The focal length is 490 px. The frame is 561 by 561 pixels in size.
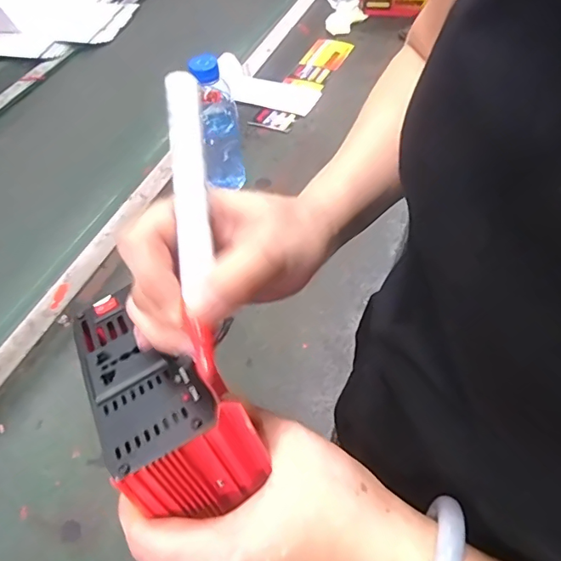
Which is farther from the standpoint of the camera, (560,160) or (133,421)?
(133,421)

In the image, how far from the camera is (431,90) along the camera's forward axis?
0.236 meters

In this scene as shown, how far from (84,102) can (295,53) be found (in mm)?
451

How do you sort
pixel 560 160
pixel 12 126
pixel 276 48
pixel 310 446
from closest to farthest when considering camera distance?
1. pixel 560 160
2. pixel 310 446
3. pixel 12 126
4. pixel 276 48

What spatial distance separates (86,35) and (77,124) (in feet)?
1.897

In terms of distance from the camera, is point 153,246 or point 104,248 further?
point 104,248

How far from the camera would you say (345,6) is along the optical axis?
3.708 feet

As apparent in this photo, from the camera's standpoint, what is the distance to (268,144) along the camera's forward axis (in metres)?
0.852

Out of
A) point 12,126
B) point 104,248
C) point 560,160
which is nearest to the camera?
point 560,160

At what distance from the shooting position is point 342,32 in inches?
42.67

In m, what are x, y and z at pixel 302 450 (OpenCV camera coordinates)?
(0.011, 0.084, 0.243)

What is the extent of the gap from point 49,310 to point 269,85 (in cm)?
60.8

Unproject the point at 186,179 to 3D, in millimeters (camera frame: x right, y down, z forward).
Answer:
(-42, -45, 221)

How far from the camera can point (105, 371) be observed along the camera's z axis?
0.269 m

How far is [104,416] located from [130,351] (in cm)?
3.9

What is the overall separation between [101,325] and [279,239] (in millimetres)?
143

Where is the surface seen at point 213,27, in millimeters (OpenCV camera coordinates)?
(-165, -627, 1220)

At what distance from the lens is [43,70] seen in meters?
1.031

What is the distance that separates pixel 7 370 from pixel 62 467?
6.06 inches

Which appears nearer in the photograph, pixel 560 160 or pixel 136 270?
pixel 560 160

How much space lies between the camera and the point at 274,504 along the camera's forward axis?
0.232 m

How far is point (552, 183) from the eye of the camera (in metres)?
0.157

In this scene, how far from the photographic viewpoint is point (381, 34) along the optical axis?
105.8cm
